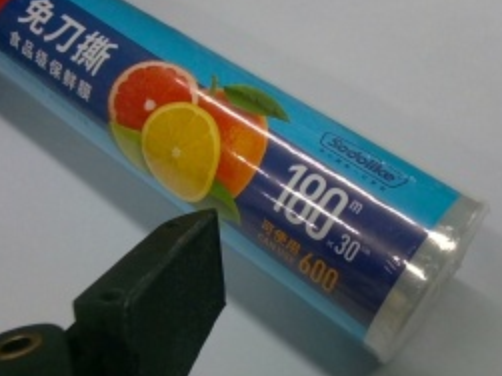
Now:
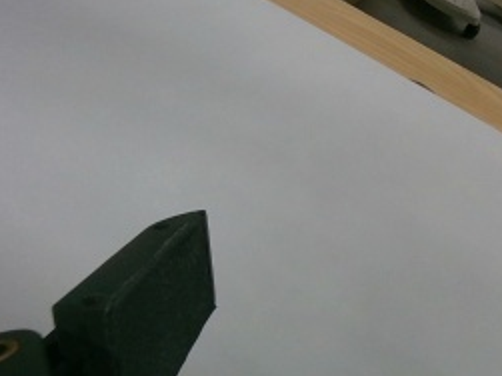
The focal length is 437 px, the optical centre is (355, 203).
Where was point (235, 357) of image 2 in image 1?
[391, 134]
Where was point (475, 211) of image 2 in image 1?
out of view
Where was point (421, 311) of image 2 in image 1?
out of view
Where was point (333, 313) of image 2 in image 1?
[465, 115]
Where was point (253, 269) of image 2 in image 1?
[396, 87]
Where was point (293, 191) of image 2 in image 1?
[419, 44]
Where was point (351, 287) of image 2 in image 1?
[477, 101]
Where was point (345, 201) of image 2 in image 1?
[464, 50]
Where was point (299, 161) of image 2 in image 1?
[421, 26]
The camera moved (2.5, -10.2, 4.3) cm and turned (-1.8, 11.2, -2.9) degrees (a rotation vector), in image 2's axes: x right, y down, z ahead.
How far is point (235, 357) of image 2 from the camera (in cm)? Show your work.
Same point in image 1: (391, 134)
Lens distortion: small
With the camera's turn undone = (391, 134) rotated by (1.8, -11.2, 2.9) degrees = (309, 119)
Disparity in y = 119 - 357 = -238 px
Pixels from centre = 119 - 203 = -84 px
Depth = (focal length * move down - pixels from centre * move ahead) / disparity = (437 * (-10.2) - (-84) * 4.3) / (-238) = (-4457.4 - (-361.2)) / (-238) = -4096.2 / (-238) = 17.2 cm
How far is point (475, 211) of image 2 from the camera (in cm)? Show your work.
Same point in image 1: out of view, so can't triangulate
Depth by eye: about 26.3 cm
